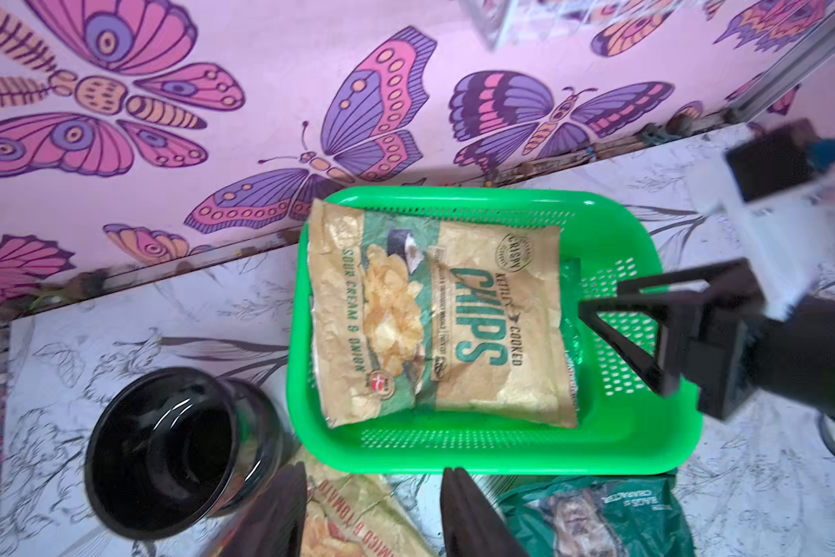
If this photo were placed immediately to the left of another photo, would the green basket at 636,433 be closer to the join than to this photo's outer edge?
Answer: yes
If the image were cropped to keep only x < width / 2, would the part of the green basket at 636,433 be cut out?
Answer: yes
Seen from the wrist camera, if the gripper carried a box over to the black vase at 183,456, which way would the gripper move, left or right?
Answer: left
